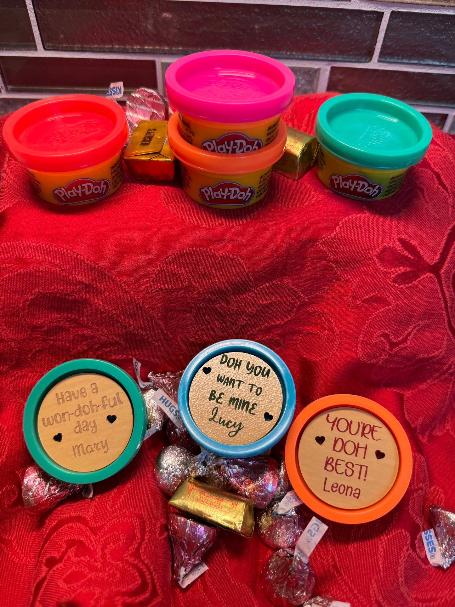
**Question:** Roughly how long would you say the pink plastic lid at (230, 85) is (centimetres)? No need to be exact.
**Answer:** Roughly 5 centimetres.

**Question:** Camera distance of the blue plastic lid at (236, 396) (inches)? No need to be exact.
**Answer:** Roughly 9 inches.

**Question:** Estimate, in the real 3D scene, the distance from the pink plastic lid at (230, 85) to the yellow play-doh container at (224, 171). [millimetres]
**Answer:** Roughly 37 millimetres.

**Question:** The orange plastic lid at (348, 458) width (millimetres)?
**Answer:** Roughly 50 millimetres.

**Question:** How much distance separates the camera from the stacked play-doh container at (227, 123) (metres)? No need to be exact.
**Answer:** Roughly 0.19 metres.

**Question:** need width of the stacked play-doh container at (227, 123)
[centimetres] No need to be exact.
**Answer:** Roughly 4 centimetres.

